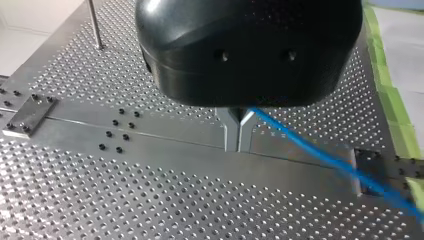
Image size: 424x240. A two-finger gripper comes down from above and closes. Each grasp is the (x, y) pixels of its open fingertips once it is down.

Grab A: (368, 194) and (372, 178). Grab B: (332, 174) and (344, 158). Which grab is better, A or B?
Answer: B

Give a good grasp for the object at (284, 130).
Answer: [[318, 169], [333, 152]]

